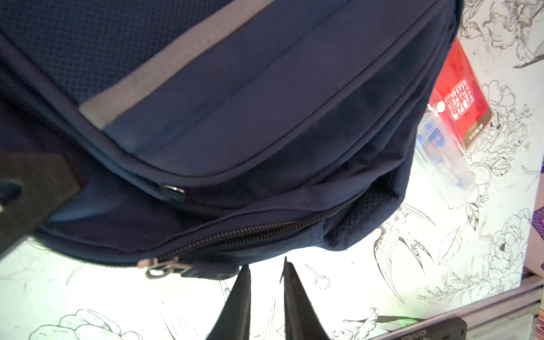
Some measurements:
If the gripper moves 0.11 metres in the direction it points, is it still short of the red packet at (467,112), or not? Yes
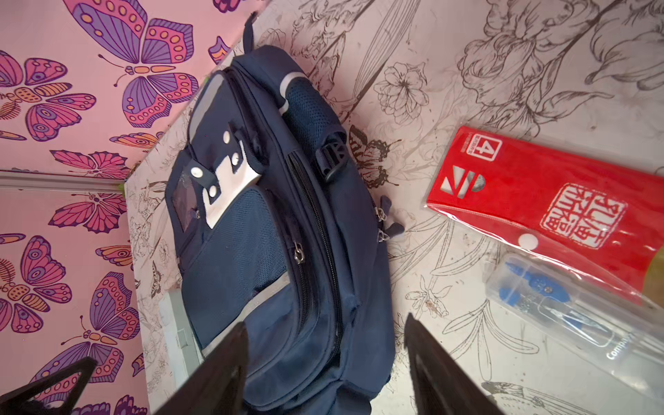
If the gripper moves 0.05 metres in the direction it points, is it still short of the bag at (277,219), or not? Yes
